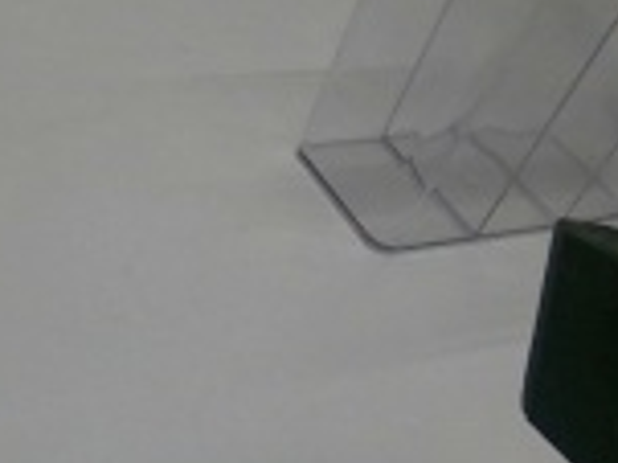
I want to know how far the point at (251, 116) is from the camera. 0.353 m
Guess how far the point at (444, 346) is from the lens. 0.290 m
Which is nearest the camera out of the point at (513, 43) and the point at (575, 174)? the point at (513, 43)
please estimate depth for the point at (190, 415) 0.234 m
Please report the distance between the lens and the point at (223, 383). 0.246 m
Please tell me the depth of the point at (317, 153) as seen from the camera. 0.332 m
